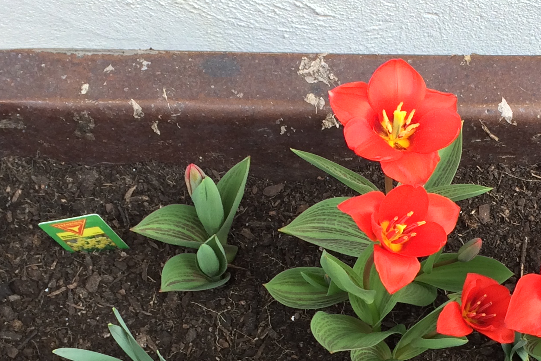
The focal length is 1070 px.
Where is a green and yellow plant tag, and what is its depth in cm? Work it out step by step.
Position in the image: (83, 234)
Edges: (39, 227), (127, 244)
Apparent size = sqrt((127 - 39)**2 + (244 - 227)**2) = 90 px
Real size ~ 5.0 cm
Depth = focal length * real size / apparent size = 1070 * 5.0 / 90 = 59.4 cm
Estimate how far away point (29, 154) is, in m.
0.653
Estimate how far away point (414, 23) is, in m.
0.738
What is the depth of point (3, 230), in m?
0.646
